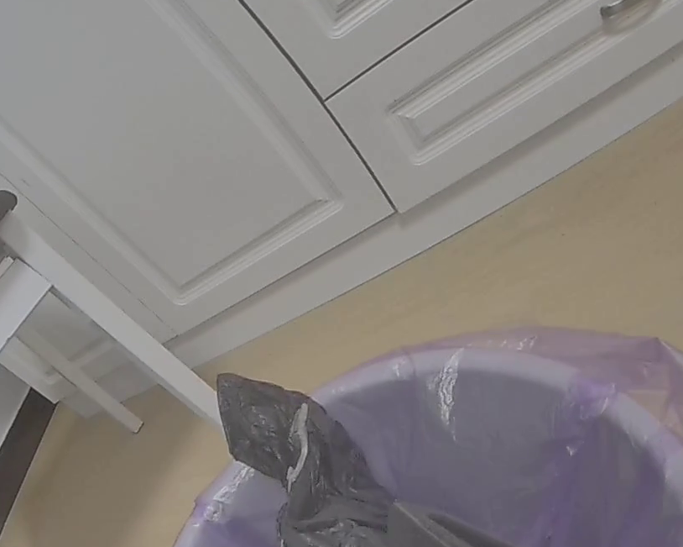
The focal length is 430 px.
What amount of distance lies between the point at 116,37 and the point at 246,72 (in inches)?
6.17

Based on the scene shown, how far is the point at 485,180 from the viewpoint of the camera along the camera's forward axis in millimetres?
598

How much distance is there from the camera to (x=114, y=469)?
655 mm

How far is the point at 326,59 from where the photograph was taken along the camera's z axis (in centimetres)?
47.6

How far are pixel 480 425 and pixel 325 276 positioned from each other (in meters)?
0.48

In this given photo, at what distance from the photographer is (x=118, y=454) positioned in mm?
680

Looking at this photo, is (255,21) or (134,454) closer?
(255,21)

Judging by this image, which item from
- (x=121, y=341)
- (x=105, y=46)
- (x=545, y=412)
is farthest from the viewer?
(x=105, y=46)

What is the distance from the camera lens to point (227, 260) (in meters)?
0.62

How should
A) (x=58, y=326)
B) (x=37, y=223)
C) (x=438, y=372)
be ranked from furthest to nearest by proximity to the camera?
1. (x=58, y=326)
2. (x=37, y=223)
3. (x=438, y=372)

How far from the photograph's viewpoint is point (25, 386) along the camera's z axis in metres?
0.90

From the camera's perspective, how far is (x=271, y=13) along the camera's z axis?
0.44m

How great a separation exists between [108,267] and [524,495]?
608mm

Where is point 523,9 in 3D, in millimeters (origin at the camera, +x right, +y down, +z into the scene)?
(223, -290, 469)

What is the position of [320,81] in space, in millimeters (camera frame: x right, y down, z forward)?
(-15, -218, 489)

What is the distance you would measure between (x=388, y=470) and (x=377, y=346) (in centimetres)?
35.7

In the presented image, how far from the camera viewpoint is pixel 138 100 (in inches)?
18.29

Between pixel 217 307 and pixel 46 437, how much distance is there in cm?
67.2

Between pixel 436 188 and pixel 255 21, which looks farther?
pixel 436 188

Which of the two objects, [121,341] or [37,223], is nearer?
[121,341]

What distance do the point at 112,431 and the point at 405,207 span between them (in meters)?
0.67

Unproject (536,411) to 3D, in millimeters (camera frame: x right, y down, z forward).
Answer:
(82, 53, 178)

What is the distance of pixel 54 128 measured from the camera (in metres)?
0.46
